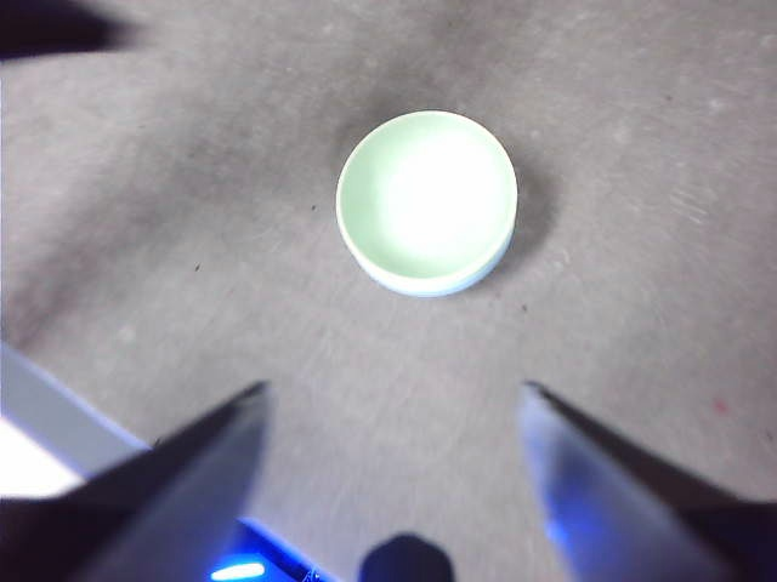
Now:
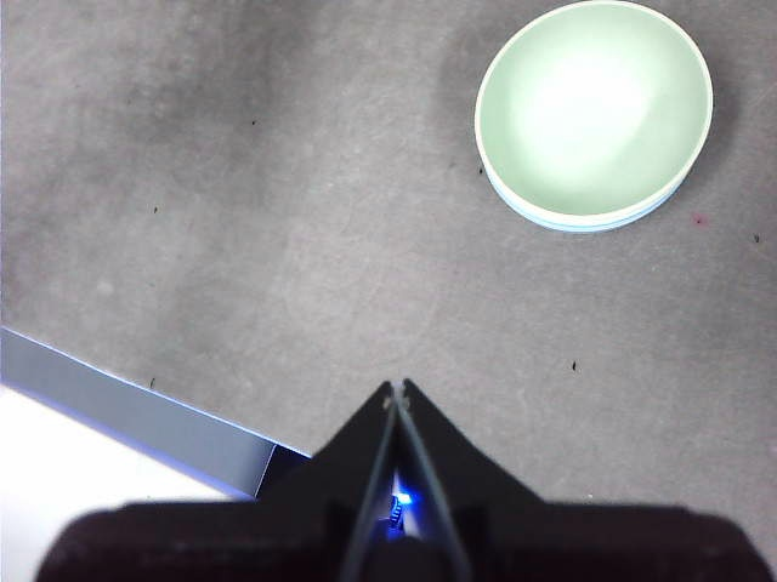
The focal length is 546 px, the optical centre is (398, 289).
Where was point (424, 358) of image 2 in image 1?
[441, 480]
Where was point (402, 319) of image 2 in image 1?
[426, 435]
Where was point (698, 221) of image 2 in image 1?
[721, 406]
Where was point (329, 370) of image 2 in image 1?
[343, 471]
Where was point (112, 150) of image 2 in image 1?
[164, 198]
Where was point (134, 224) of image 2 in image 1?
[171, 277]
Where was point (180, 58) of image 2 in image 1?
[252, 127]
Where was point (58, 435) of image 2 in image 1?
[44, 478]
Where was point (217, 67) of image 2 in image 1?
[288, 145]
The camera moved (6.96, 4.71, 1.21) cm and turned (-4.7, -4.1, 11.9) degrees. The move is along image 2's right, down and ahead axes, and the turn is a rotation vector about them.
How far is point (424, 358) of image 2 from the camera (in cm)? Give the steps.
In image 1: (441, 480)
Lens distortion: small
Corrected for the turn = (441, 480) rotated by (4.7, 4.1, -11.9) degrees = (512, 416)
Shift in x = 512 − 424 = 88 px
Pixels from centre = 512 − 398 = 114 px
Depth = (focal length × move right − pixels from centre × move ahead) ÷ shift = (546 × 6.96 − 114 × 1.21) ÷ 88 = (3800.16 − 137.94) ÷ 88 = 3662.22 ÷ 88 = 41.6 cm
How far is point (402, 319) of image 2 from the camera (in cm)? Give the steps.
In image 1: (426, 435)
Lens distortion: small
Corrected for the turn = (426, 435) rotated by (4.7, 4.1, -11.9) degrees = (489, 376)
Shift in x = 489 − 402 = 87 px
Pixels from centre = 489 − 398 = 91 px
Depth = (focal length × move right − pixels from centre × move ahead) ÷ shift = (546 × 6.96 − 91 × 1.21) ÷ 87 = (3800.16 − 110.11) ÷ 87 = 3690.05 ÷ 87 = 42.4 cm
